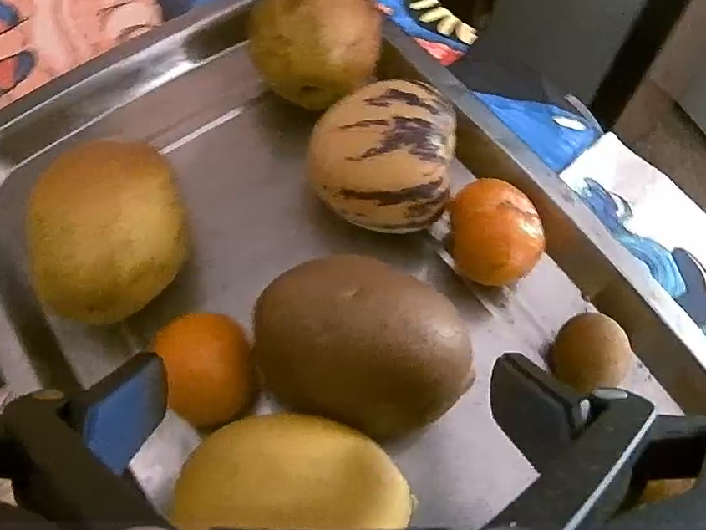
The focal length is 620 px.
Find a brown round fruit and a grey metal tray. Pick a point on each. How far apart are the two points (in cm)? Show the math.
Brown round fruit: pixel (358, 343), depth ≈ 15.4 cm
Grey metal tray: pixel (186, 90), depth ≈ 25.3 cm
Gap across the image ≈ 10.8 cm
Depth gap = 25.3 − 15.4 = 9.9 cm
Straight-line distance = √(gap across the image² + depth gap²) = √(10.8² + 9.9²) = 14.7 cm
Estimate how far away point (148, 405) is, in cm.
12.4
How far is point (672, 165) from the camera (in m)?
1.026
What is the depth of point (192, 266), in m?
0.214
